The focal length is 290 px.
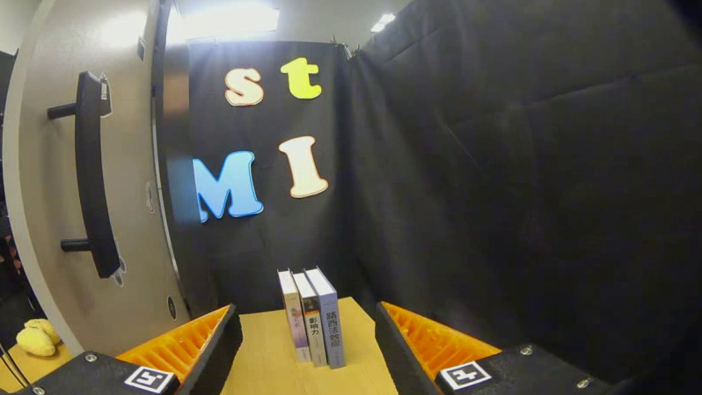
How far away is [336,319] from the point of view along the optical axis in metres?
0.487

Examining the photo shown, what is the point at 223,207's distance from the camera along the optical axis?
0.974 m

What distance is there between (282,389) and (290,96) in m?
1.148

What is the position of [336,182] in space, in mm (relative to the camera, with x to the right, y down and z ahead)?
(-57, -67, 1123)

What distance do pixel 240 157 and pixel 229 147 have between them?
6.3 centimetres

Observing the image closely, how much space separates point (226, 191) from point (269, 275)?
39.9cm

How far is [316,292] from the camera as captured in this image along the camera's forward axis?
0.496 meters

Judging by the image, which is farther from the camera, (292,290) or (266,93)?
(266,93)

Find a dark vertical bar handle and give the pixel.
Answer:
[93, 177]

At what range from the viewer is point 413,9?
2.398 feet

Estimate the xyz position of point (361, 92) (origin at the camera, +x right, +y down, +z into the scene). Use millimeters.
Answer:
(52, -478, 1081)

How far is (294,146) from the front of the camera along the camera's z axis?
1.082 m

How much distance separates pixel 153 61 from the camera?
1.117 ft

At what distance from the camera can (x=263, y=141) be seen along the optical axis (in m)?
1.042

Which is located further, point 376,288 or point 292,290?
point 376,288

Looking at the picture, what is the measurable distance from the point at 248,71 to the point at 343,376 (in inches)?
49.01

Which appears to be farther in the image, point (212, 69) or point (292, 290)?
point (212, 69)

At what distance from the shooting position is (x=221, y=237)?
96.2 centimetres
